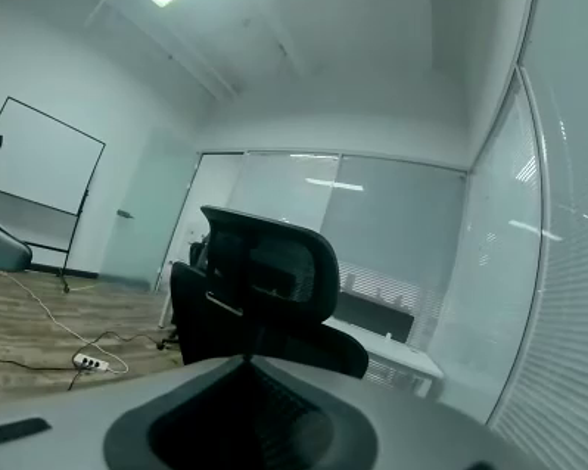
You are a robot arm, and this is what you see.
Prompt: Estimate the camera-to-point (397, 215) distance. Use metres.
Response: ~2.05 meters.

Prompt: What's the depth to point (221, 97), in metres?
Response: ~3.52 meters.

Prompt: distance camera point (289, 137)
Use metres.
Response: ~2.76 meters.

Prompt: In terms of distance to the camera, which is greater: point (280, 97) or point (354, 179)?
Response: Point (280, 97).

